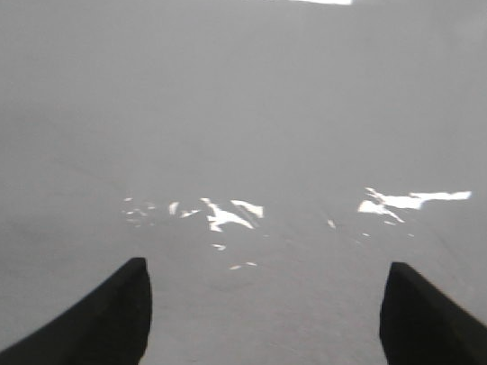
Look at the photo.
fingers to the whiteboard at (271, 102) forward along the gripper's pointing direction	5.3 in.
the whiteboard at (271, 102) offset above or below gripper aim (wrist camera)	Up: 0.8 in.
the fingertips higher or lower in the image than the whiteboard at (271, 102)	Lower.
